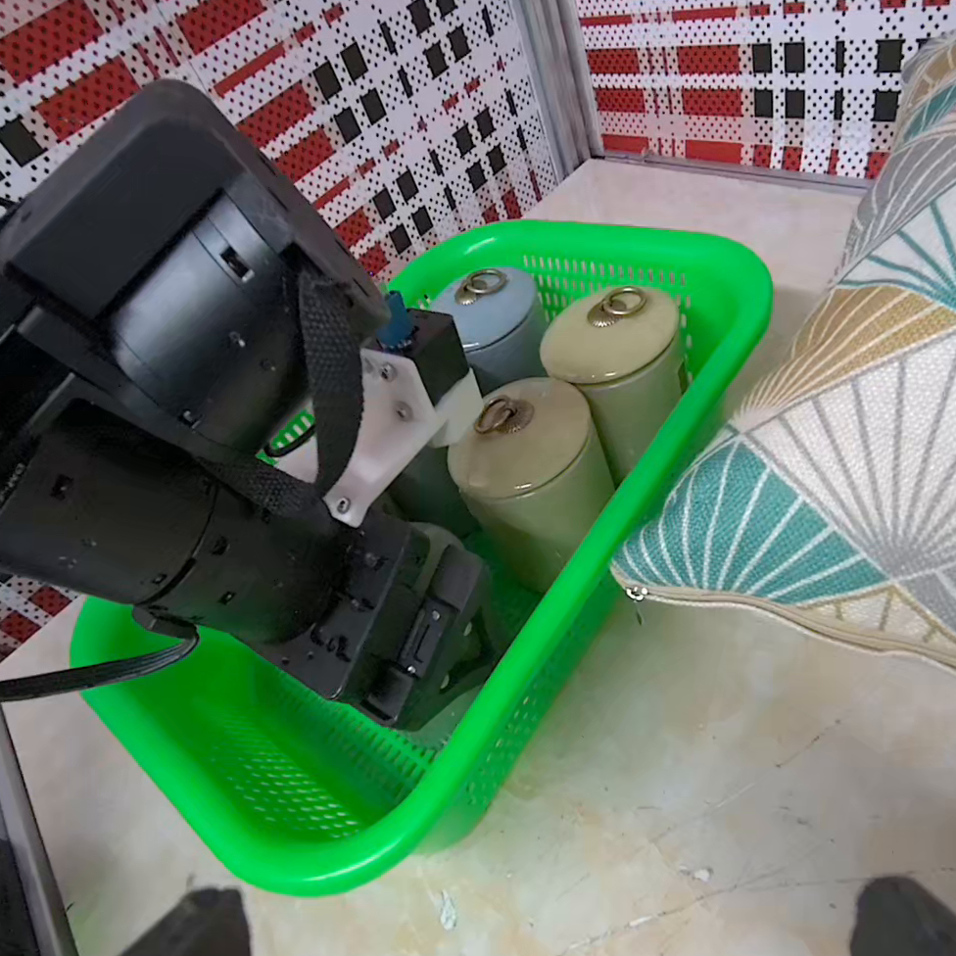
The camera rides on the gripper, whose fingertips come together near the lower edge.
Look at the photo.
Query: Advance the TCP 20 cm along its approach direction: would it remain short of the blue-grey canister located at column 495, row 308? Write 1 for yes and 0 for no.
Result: 1
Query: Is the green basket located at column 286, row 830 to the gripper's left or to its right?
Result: The green basket located at column 286, row 830? left.
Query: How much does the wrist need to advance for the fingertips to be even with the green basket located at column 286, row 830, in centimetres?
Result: Close to 12.8 cm.
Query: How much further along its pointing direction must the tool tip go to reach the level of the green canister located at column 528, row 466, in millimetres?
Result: Around 246 mm forward.
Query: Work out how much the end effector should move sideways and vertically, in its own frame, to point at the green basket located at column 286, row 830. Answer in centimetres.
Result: Move the gripper 10.3 cm left and 12.1 cm down.
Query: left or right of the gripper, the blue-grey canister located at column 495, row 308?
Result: The blue-grey canister located at column 495, row 308? left.
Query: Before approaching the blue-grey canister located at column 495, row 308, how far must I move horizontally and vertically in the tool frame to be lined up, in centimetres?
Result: Shift 3.1 cm left and 3.7 cm up.
